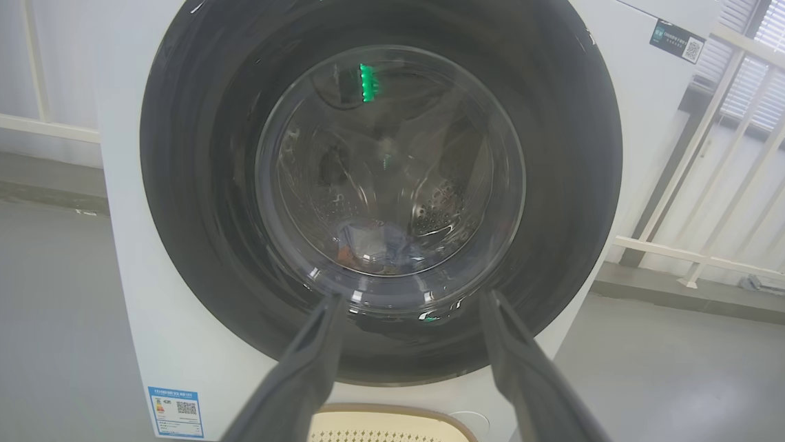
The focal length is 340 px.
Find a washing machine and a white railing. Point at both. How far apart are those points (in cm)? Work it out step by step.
Washing machine: pixel (482, 143), depth ≈ 36.4 cm
White railing: pixel (751, 49), depth ≈ 100.0 cm
Gap across the image ≈ 110.2 cm
Depth gap = 100.0 - 36.4 = 63.6 cm
Total distance = √(gap across the image² + depth gap²) = √(110.2² + 63.6²) = 127.2 cm
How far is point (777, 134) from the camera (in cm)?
111.9
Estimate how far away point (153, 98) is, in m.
0.273
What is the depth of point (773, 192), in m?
1.212
